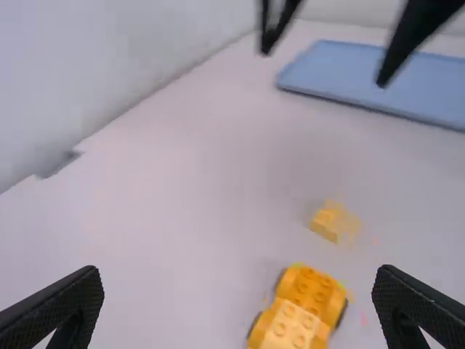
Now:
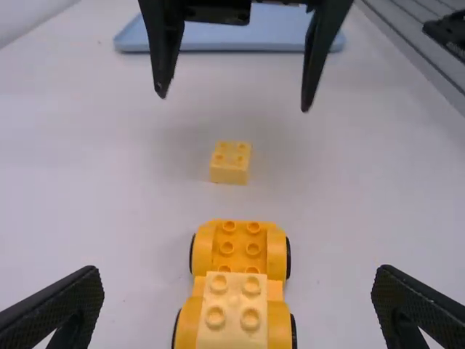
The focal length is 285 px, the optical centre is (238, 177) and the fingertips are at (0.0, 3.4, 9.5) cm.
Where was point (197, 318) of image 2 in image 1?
[268, 323]
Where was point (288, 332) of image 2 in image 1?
out of view
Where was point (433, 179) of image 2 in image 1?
out of view
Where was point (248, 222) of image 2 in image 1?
[323, 275]
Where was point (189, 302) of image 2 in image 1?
[267, 311]
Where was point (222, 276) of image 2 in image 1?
[293, 307]
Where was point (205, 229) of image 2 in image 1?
[293, 268]
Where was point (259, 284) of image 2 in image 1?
[313, 323]
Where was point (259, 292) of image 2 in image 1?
[311, 328]
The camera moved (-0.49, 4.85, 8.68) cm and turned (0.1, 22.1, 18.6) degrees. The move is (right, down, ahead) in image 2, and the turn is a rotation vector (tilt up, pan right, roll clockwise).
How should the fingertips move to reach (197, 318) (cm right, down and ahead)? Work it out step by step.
Same point in image 1: (268, 323)
Lens distortion: small
Corrected for the turn = (268, 323) rotated by (-0.1, -22.1, -18.6) degrees = (204, 325)
Disparity in x = 204 − 197 = 7 px, too small to triangulate
Depth ≈ 14.0 cm
Right of the camera = (x − centre x) × depth ÷ focal length = (197 − 238) × 14.0 ÷ 285 = -2.0 cm
Down from the camera = (y − centre y) × depth ÷ focal length = (318 − 177) × 14.0 ÷ 285 = 6.9 cm
Offset = (right, down, depth) − fingertips = (-2.0, 6.9, 14.0) − (0.0, 3.4, 9.5) = (-2.0, 3.5, 4.5) cm
Between the fingers? no
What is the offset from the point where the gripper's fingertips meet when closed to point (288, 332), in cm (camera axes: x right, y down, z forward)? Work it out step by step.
Same point in image 1: out of view, so can't triangulate
Depth ≈ 13.5 cm
Right of the camera = (x − centre x) × depth ÷ focal length = (288 − 238) × 13.5 ÷ 285 = 2.4 cm
Down from the camera = (y − centre y) × depth ÷ focal length = (332 − 177) × 13.5 ÷ 285 = 7.3 cm
Offset = (right, down, depth) − fingertips = (2.4, 7.3, 13.5) − (0.0, 3.4, 9.5) = (2.4, 3.9, 4.0) cm
Between the fingers? no
